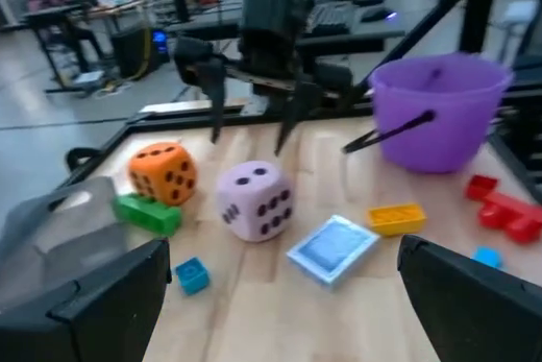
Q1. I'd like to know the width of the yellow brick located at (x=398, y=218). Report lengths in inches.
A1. 1.5 inches

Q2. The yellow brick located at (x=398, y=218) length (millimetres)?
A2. 70 millimetres

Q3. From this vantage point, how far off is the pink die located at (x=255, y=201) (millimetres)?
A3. 404 millimetres

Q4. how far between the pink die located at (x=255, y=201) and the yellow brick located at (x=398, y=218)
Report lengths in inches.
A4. 6.9 inches

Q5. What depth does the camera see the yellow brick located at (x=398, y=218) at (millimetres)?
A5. 411 millimetres

